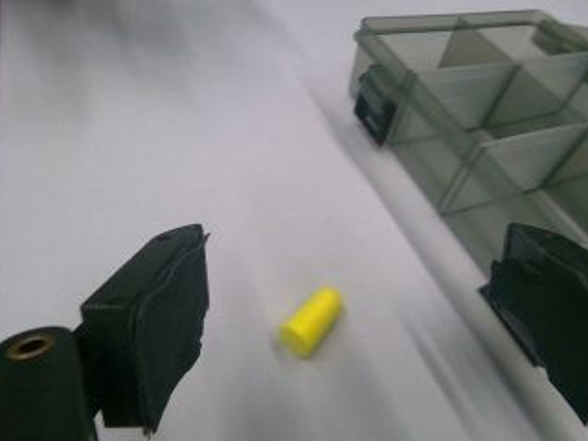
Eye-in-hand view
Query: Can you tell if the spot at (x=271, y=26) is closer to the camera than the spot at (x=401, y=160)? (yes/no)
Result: No.
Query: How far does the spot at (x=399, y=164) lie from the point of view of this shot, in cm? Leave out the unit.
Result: 19.8
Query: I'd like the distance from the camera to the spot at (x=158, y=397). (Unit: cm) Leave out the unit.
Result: 6.9
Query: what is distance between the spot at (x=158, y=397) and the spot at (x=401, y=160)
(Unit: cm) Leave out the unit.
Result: 15.7
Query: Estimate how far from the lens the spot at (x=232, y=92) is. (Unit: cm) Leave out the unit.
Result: 22.1
